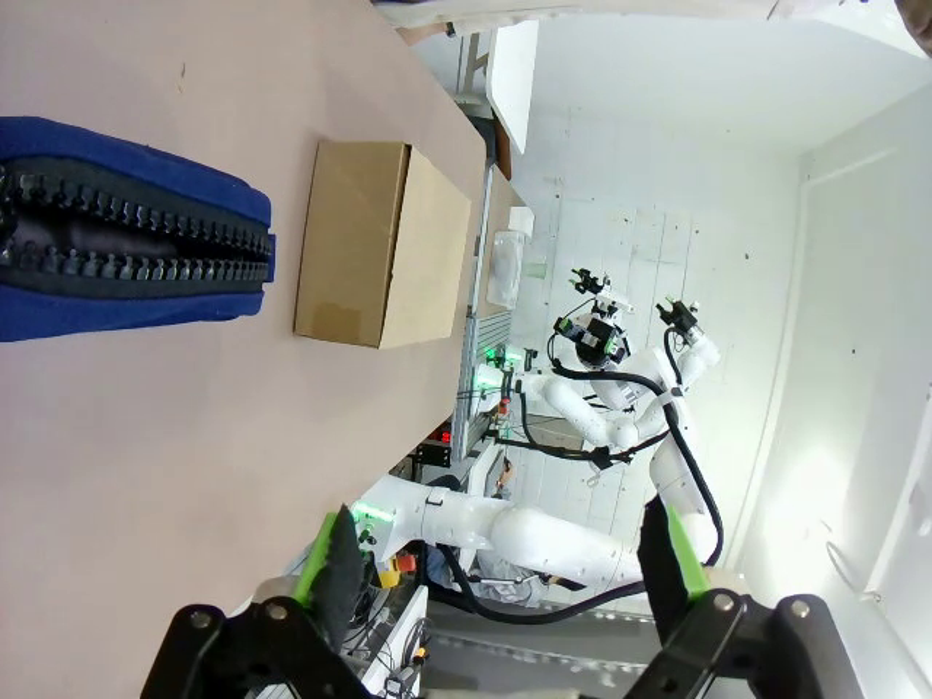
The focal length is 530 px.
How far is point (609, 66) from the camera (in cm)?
239.0
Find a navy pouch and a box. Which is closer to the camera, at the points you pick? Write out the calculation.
Navy pouch: at (124, 233), depth ≈ 15.9 cm
Box: at (386, 229), depth ≈ 42.7 cm
Comparison: 15.9 < 42.7
Closer to the camera: navy pouch
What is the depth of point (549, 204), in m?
3.363
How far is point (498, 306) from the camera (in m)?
2.217
